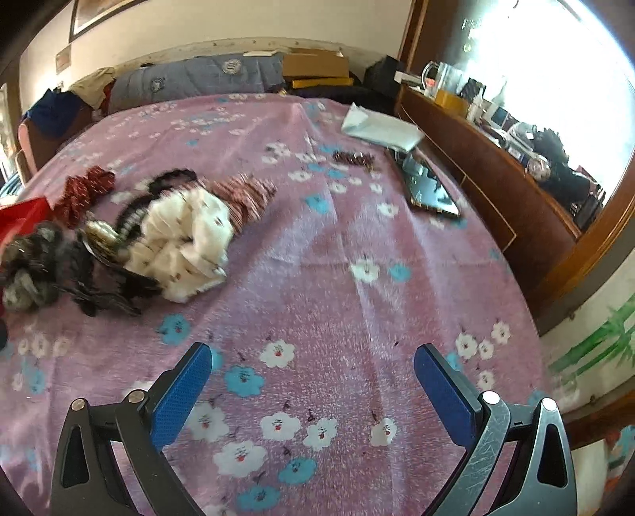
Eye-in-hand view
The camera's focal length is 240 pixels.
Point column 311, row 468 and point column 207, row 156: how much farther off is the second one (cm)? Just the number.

17.3

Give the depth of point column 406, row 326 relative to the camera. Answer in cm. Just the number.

16.8

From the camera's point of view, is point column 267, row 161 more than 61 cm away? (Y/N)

N

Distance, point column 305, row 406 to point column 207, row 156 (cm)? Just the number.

30.8

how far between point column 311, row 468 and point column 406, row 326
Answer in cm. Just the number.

11.7

